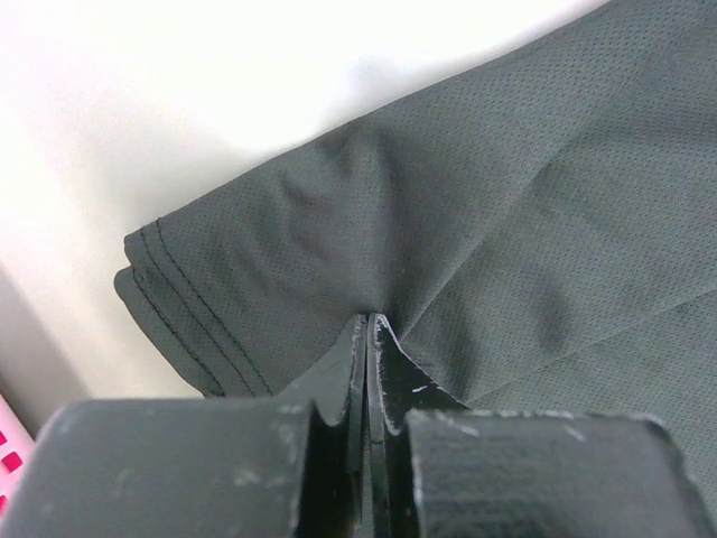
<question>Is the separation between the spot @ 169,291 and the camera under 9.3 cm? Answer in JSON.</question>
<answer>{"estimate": false}</answer>
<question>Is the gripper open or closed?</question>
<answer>It appears closed.</answer>
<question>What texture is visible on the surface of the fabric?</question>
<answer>The fabric has a fine, dimpled, mesh-like texture.</answer>
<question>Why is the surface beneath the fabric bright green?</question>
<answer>The surface beneath the fabric is not green; it is white or off-white.</answer>
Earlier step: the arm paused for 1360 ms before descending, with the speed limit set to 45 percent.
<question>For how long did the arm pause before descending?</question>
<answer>1360 ms</answer>
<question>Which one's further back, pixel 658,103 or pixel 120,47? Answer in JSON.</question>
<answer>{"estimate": "pixel 120,47"}</answer>
